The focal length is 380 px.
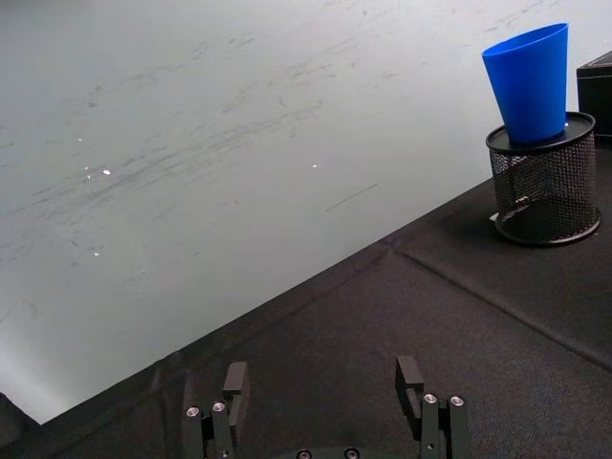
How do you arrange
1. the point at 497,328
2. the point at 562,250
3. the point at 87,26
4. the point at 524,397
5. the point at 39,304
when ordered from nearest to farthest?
the point at 524,397, the point at 497,328, the point at 562,250, the point at 87,26, the point at 39,304

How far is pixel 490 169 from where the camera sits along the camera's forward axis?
2.731 ft

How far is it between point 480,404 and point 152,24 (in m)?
0.62

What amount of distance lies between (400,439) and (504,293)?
154mm

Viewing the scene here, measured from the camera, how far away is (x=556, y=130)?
32.0 cm

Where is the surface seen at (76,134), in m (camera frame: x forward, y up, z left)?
(0.566, 0.135, 0.351)

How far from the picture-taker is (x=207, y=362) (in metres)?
0.38

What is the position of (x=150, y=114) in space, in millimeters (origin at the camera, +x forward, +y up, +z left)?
(589, 172, 247)

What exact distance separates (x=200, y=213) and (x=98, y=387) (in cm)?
39.1

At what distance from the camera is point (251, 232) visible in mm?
700

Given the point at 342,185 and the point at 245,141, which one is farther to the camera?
the point at 342,185

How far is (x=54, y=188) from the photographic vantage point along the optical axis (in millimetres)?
580

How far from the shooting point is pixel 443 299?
1.107 feet

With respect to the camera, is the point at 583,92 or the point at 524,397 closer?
the point at 524,397

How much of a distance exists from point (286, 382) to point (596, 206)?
1.053ft

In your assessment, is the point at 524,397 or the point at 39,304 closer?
the point at 524,397

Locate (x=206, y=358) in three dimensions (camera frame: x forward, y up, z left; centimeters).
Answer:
(39.0, -14.0, 10.6)

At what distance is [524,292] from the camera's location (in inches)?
12.16

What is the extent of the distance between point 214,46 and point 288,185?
0.26 m

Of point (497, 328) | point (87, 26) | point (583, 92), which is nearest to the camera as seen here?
point (497, 328)

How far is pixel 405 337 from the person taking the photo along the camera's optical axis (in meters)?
0.32

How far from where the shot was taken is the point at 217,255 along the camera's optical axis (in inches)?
27.30

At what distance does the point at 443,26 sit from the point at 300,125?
12.81 inches
